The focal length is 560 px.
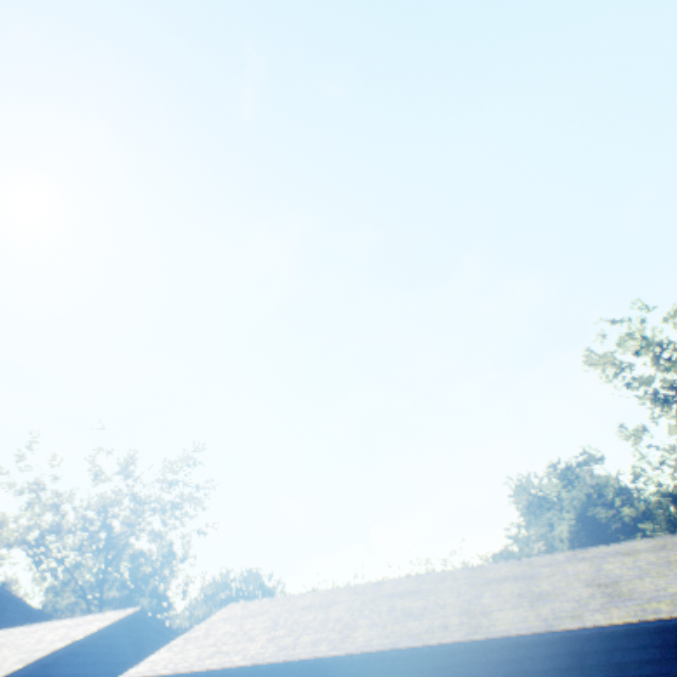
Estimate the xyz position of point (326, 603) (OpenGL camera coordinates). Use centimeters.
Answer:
(-40, -814, -1595)

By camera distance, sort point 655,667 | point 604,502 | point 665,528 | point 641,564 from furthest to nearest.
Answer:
point 604,502 > point 665,528 > point 641,564 > point 655,667

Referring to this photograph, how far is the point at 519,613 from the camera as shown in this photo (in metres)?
11.7

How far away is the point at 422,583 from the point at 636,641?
619 cm

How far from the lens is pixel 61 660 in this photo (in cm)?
1374

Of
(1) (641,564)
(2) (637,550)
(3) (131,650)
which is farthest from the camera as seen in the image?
(3) (131,650)

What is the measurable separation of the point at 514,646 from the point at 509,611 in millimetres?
711

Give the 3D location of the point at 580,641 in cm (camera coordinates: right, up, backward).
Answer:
(486, -627, -1127)

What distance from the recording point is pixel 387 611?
13728mm

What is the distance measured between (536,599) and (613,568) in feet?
8.68

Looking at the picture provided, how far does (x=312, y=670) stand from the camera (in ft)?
40.2

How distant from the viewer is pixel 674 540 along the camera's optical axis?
1554 centimetres

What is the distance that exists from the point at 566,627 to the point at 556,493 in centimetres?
6959

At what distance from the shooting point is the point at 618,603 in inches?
443

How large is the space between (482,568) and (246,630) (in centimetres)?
732

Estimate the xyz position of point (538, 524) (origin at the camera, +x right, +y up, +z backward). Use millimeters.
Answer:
(26931, -26435, -77800)

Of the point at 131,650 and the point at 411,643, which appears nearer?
the point at 411,643

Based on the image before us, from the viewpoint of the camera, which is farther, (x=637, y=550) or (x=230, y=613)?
(x=230, y=613)

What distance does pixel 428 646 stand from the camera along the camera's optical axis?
10.8m

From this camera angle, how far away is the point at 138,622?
17378 millimetres

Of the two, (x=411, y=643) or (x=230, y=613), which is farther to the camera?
(x=230, y=613)

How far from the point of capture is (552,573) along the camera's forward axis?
47.5 feet

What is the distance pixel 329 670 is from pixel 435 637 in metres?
2.95
